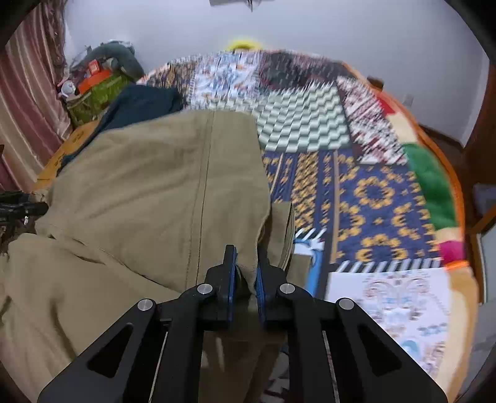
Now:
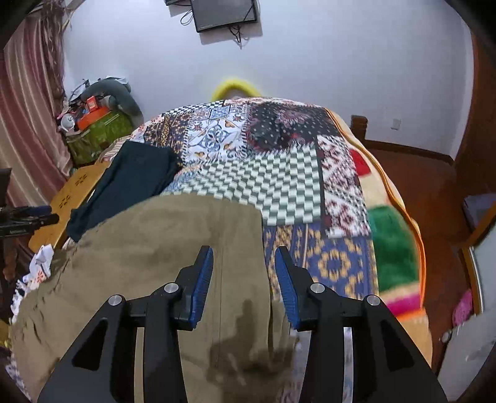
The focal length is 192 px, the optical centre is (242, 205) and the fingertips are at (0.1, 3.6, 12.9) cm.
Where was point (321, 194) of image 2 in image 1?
[347, 126]
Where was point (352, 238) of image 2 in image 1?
[390, 165]
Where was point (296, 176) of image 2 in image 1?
[316, 110]
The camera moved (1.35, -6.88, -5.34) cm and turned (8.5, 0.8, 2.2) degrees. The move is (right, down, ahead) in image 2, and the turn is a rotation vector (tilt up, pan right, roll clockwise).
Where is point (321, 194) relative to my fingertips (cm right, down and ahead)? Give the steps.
Match in image 1: (347, 126)
Lens distortion: too large to triangulate
Depth by eye ≈ 30.6 cm
Right of the camera ≈ 13.4 cm
Down from the camera ≈ -1.8 cm
Offset = (right, down, depth) - fingertips = (13.4, -1.8, 30.6) - (0.1, 3.6, 12.9) = (13.3, -5.4, 17.7) cm
Between the fingers? no
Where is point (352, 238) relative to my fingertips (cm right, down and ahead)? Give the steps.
Match in image 1: (390, 165)
Lens distortion: too large to triangulate
Depth by eye ≈ 22.7 cm
Right of the camera ≈ 15.0 cm
Down from the camera ≈ 4.4 cm
Offset = (right, down, depth) - fingertips = (15.0, 4.4, 22.7) - (0.1, 3.6, 12.9) = (14.9, 0.8, 9.8) cm
Between the fingers? no
